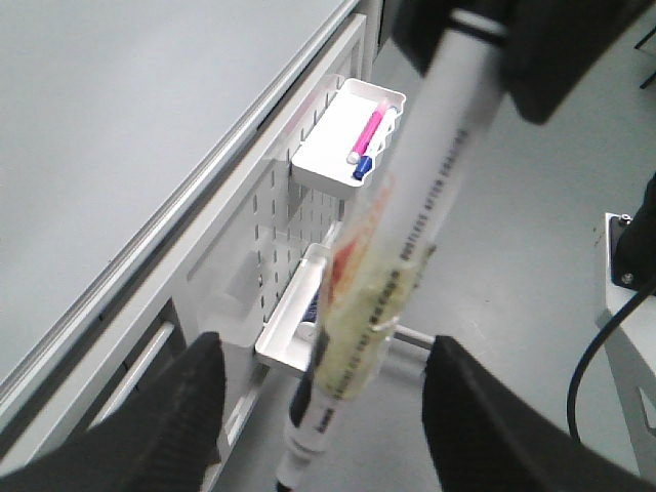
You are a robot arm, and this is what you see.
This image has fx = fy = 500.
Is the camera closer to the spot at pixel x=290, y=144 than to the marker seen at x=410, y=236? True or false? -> False.
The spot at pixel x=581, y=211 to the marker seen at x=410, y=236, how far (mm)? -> Roughly 1581mm.
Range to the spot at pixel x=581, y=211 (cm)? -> Roughly 150.8cm.
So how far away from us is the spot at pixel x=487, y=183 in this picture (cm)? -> Roughly 155.9cm.
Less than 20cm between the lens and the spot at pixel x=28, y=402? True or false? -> False.
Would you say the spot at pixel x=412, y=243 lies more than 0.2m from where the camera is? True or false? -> False.
